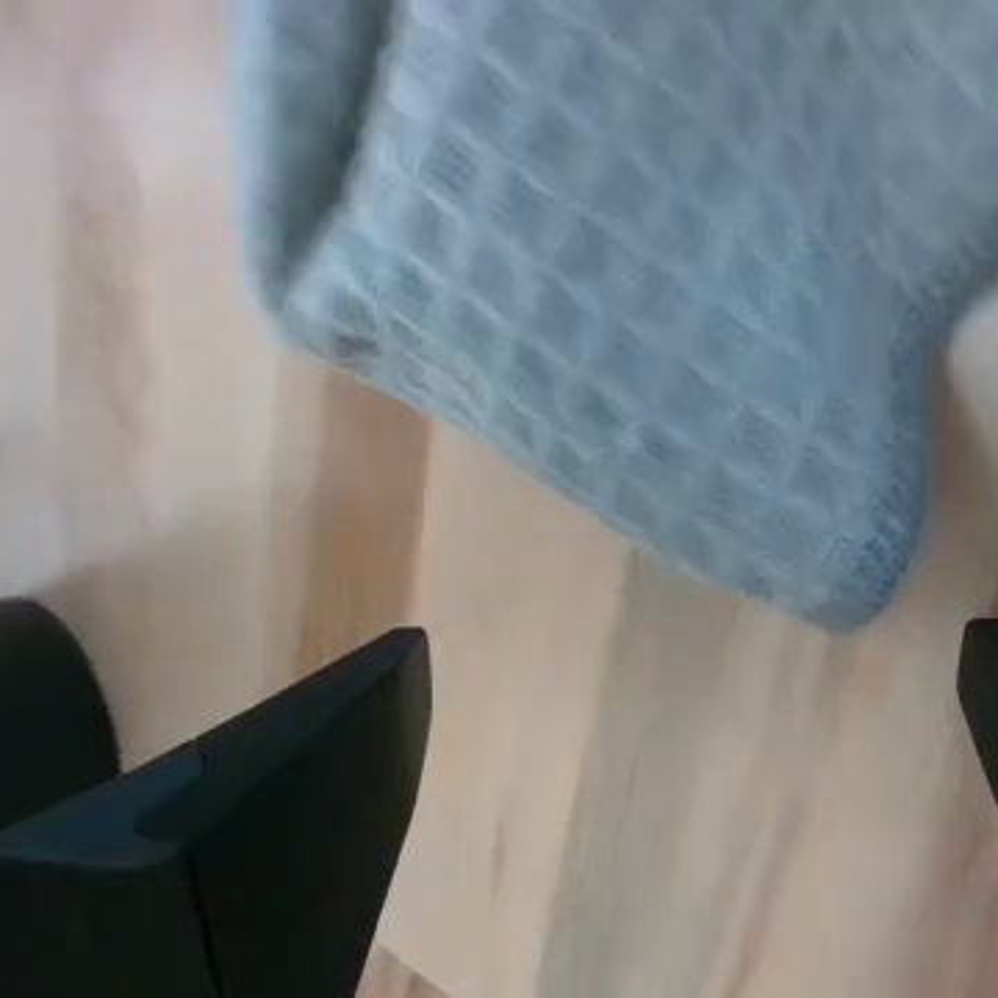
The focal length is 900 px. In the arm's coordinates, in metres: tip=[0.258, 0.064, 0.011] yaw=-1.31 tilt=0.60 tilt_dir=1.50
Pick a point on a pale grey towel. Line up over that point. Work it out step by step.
Pale grey towel: at (638, 220)
Going straight down, the gripper lands at: (771, 616)
Error right in the image: about -0.004 m
Error up in the image: about 0.052 m
Image right, in the arm's axes = (cos(yaw), sin(yaw)) = (cos(-1.31), sin(-1.31)) = (0.258, -0.966)
Image up, in the arm's axes = (-sin(yaw), cos(yaw)) = (0.966, 0.258)
Move = error right * image right + error up * image up = -0.004 * (0.258, -0.966) + 0.052 * (0.966, 0.258) = (0.049, 0.017) m
Goal = tip + move = (0.258, 0.064) + (0.049, 0.017) = (0.307, 0.081) m
Length of the move = sqrt(0.049^2 + 0.017^2) = 0.052 m
Lined up before the move (within 0.02 m)? 0.052 >= 0.02, so no
